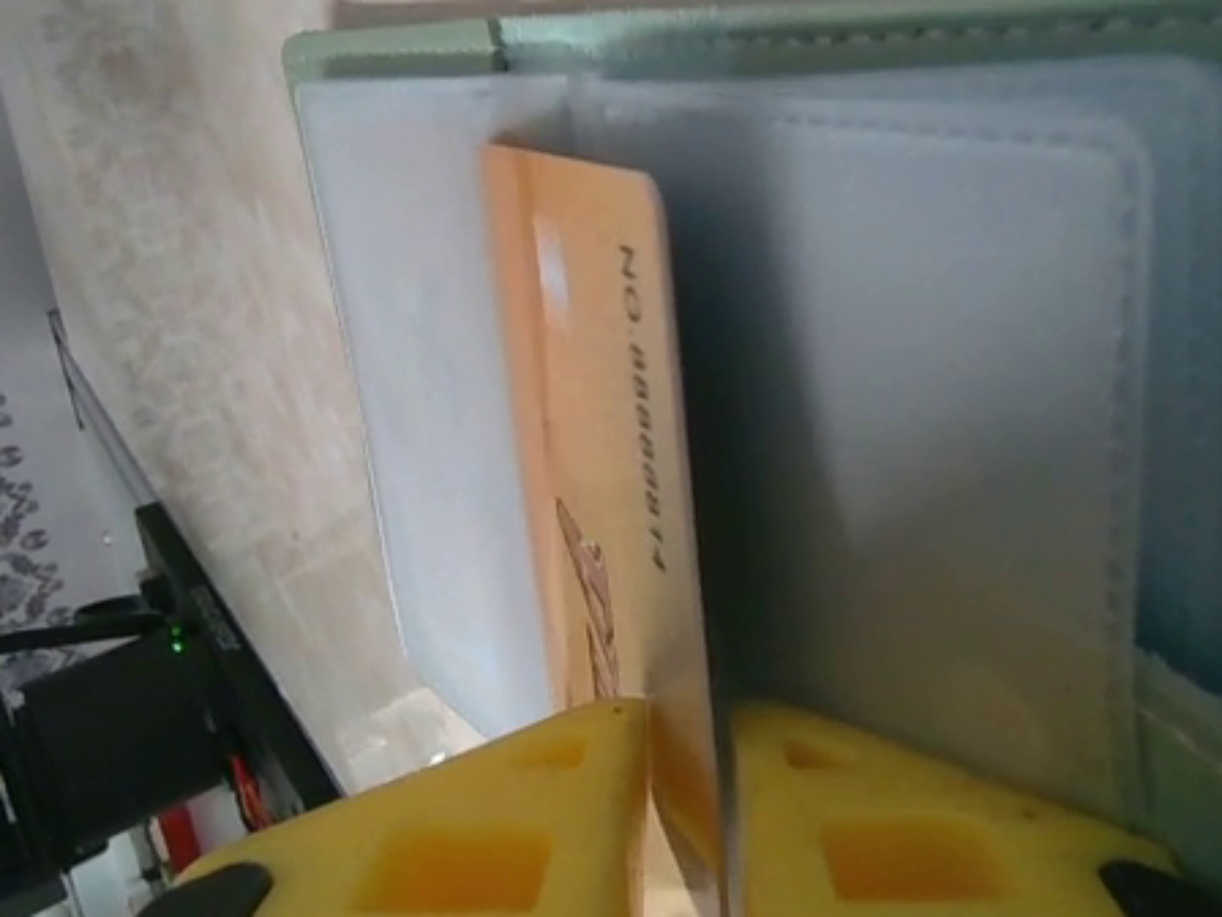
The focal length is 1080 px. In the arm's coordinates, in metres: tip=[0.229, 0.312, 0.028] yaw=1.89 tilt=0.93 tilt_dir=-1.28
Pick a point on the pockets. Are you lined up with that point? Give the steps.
Pockets: at (928, 416)
Where the gripper would land if it went straight down: (689, 750)
Error right in the image ≈ 0.010 m
Error up in the image ≈ 0.033 m
Image right, in the arm's axes = (cos(yaw), sin(yaw)) = (cos(1.89), sin(1.89)) = (-0.314, 0.949)
Image up, in the arm's axes = (-sin(yaw), cos(yaw)) = (-0.949, -0.314)
Move = error right * image right + error up * image up = 0.010 * (-0.314, 0.949) + 0.033 * (-0.949, -0.314) = (-0.034, -0.001) m
New position = tip + move = (0.229, 0.312) + (-0.034, -0.001) = (0.195, 0.311) m
Distance to move = sqrt((-0.034)^2 + (-0.001)^2) = 0.034 m
Lined up (within 0.02 m)? 0.034 >= 0.02, so no
